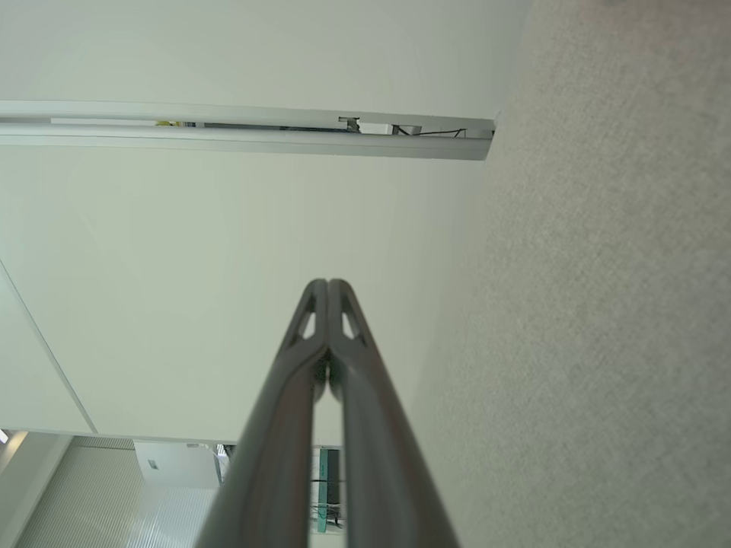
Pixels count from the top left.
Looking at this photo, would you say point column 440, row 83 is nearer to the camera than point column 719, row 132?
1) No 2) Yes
1)
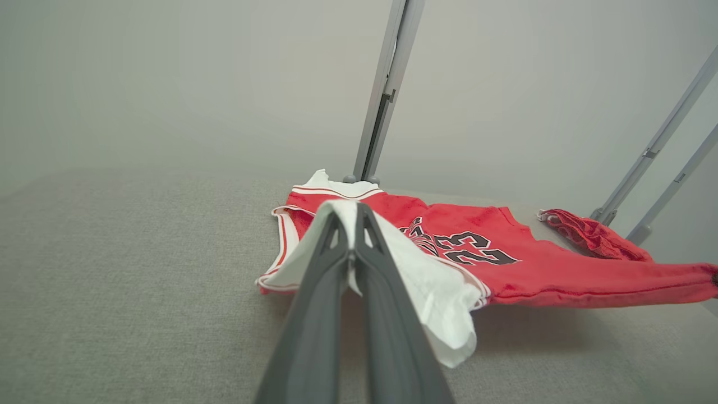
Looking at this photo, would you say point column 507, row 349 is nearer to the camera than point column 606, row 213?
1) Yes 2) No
1)
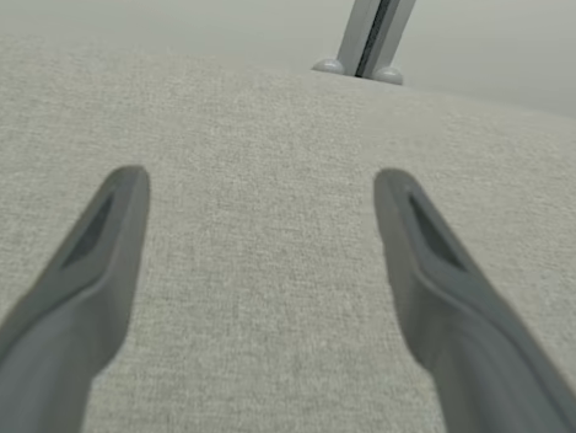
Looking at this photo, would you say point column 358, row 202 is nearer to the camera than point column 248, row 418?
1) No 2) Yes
1)
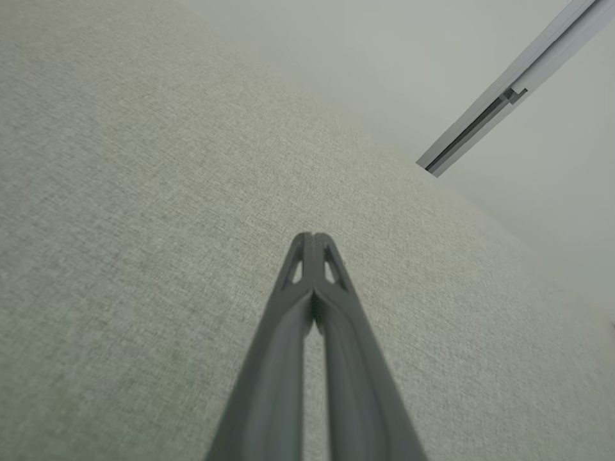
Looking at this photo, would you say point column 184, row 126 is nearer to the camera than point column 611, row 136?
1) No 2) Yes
2)
